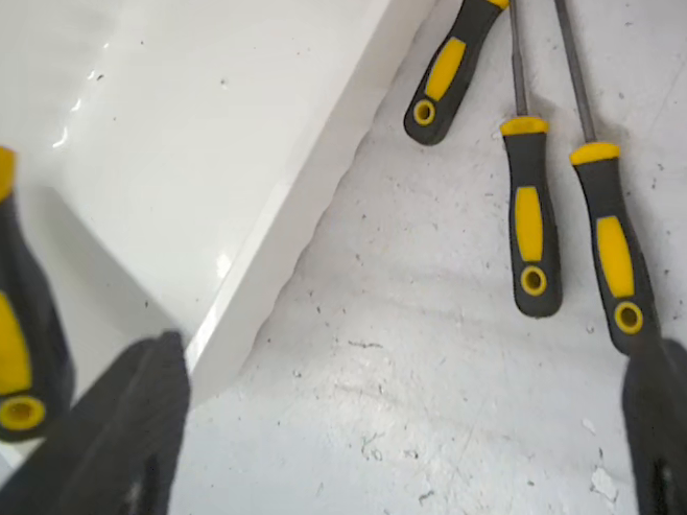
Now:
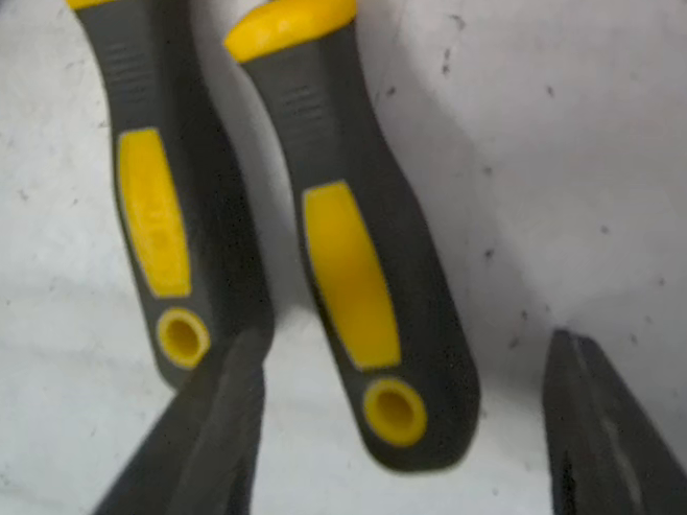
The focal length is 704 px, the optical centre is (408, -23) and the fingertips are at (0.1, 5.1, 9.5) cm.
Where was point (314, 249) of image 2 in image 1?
[600, 243]
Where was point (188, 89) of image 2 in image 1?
[542, 178]
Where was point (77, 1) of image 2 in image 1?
[506, 132]
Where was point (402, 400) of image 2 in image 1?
[633, 312]
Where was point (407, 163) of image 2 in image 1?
[634, 224]
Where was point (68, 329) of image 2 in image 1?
[442, 299]
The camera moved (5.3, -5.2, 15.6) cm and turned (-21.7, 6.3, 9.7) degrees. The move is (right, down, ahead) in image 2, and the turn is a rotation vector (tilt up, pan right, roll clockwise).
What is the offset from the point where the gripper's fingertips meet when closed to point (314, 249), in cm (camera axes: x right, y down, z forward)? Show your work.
In image 1: (600, 243)
Lens distortion: small
Without the rotation = (600, 243) rotated by (21.7, -6.3, -9.7) degrees = (527, -64)
Disparity in y = -64 - 249 = -313 px
Pixels from centre = -64 - (-23) = -41 px
Depth = (focal length * move down - pixels from centre * move ahead) / disparity = (704 * (-5.2) - (-41) * 15.6) / (-313) = (-3660.8 - (-639.6)) / (-313) = -3021.2 / (-313) = 9.7 cm
Right of the camera ≈ -1.3 cm
Down from the camera ≈ 3.5 cm
From the fingertips = (right, down, depth) - fingertips = (-1.3, 3.5, 9.7) - (0.1, 5.1, 9.5) = (-1.4, -1.6, 0.2) cm
Would the fingertips close on that exact spot? maybe
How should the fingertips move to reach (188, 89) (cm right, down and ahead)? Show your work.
In image 1: (542, 178)
Lens distortion: small
Without the rotation = (542, 178) rotated by (21.7, -6.3, -9.7) degrees = (468, -112)
Disparity in x = 468 - 188 = 280 px
Pixels from centre = 468 - 408 = 60 px
Depth = (focal length * move right - pixels from centre * move ahead) / disparity = (704 * 5.3 - 60 * 15.6) / 280 = (3731.2 - 936) / 280 = 2795.2 / 280 = 10.0 cm
Right of the camera = (x - centre x) * depth / focal length = (188 - 408) * 10.0 / 704 = -3.1 cm
Down from the camera = (y - centre y) * depth / focal length = (89 - (-23)) * 10.0 / 704 = 1.6 cm
From the fingertips = (right, down, depth) - fingertips = (-3.1, 1.6, 10.0) - (0.1, 5.1, 9.5) = (-3.2, -3.5, 0.5) cm
Would the fingertips close on that exact spot? no
